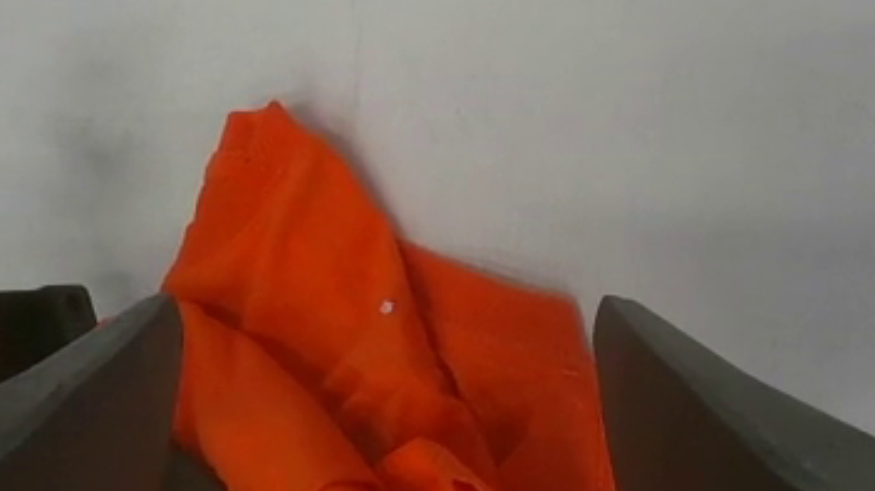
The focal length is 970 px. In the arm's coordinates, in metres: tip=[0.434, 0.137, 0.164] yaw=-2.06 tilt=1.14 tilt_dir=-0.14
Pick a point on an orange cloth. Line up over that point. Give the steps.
Orange cloth: at (390, 405)
Spot straight below the gripper: (710, 329)
Gap right in the image ~ -0.090 m
Gap up in the image ~ -0.023 m
Image right, in the arm's axes = (cos(yaw), sin(yaw)) = (cos(-2.06), sin(-2.06)) = (-0.470, -0.883)
Image up, in the arm's axes = (-sin(yaw), cos(yaw)) = (0.883, -0.470)
Move = gap right * image right + gap up * image up = -0.090 * (-0.470, -0.883) + (-0.023) * (0.883, -0.470) = (0.022, 0.090) m
Goal = tip + move = (0.434, 0.137) + (0.022, 0.090) = (0.456, 0.227) m
Distance to move = sqrt(0.022**2 + 0.090**2) = 0.093 m
Lined up before moving (within 0.02 m)? 0.093 >= 0.02, so no
